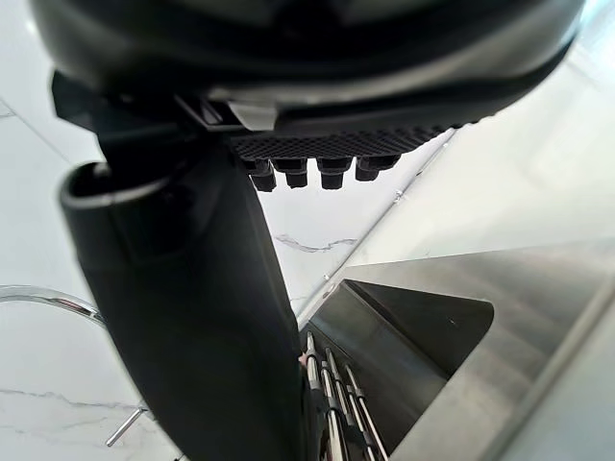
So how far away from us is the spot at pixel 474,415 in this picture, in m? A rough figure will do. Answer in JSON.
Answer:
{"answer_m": 0.09}
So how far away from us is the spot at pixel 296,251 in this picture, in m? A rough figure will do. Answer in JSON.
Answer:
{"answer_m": 0.53}
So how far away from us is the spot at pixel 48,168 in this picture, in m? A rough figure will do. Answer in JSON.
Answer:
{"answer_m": 0.39}
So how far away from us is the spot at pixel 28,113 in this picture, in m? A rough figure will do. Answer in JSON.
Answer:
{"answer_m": 0.37}
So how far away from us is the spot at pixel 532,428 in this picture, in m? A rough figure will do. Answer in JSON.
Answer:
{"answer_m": 0.08}
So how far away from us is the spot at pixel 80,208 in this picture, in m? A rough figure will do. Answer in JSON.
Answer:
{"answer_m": 0.04}
